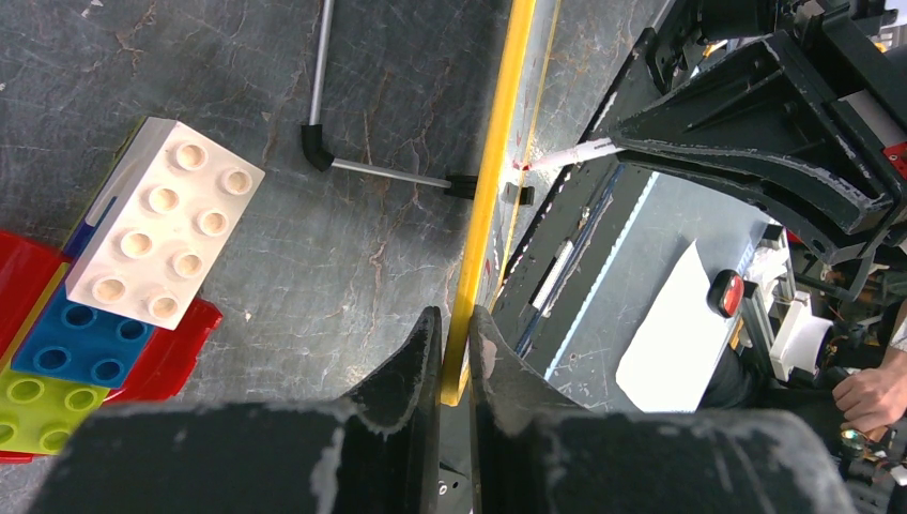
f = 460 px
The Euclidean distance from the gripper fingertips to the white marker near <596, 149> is 0.155 m.
